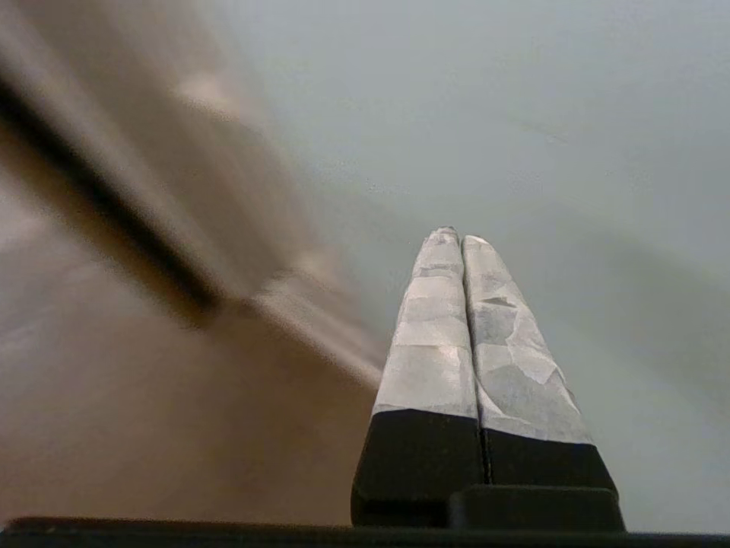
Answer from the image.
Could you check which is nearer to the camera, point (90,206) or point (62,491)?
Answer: Point (90,206).
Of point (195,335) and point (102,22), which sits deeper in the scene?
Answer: Point (195,335).
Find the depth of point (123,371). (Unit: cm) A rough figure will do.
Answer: 117 centimeters.
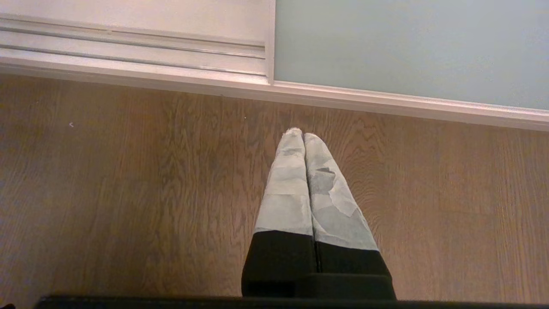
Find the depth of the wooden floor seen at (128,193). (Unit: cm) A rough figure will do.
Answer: 63 centimeters.
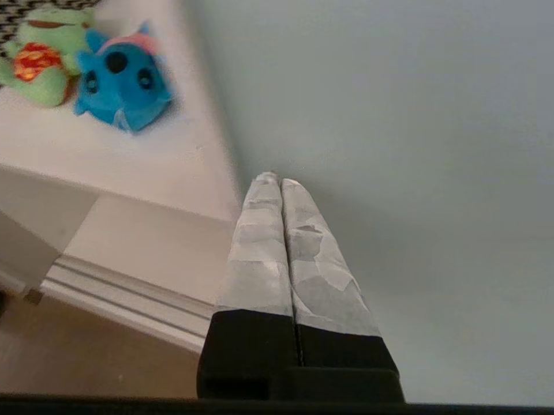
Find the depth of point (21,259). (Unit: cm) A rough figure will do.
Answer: 84 centimeters.
